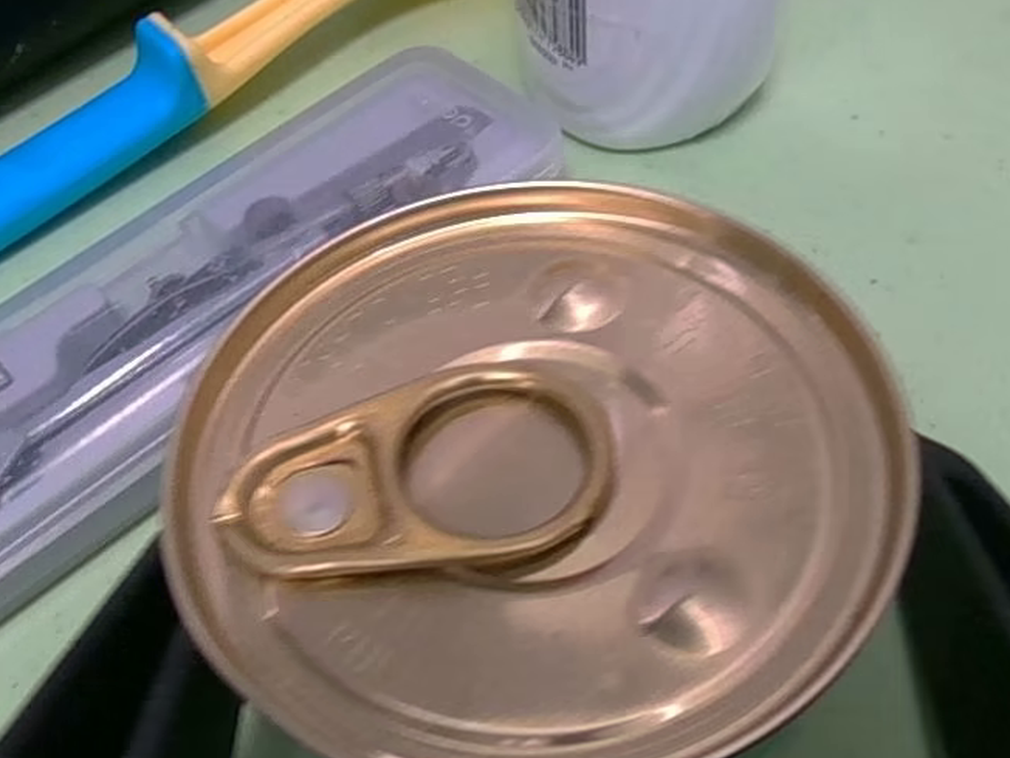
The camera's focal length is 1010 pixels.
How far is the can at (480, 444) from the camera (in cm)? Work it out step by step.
Real size ≈ 6.6 cm
Edge pixels: (279, 278), (801, 710)
Size in pixels = sqrt((801 - 279)^2 + (710 - 278)^2) = 678 px
Distance = focal length * real size / size in pixels = 1010 * 6.6 / 678 = 9.8 cm
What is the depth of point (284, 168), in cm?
16.2
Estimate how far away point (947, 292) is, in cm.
14.4
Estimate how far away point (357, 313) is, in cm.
10.5
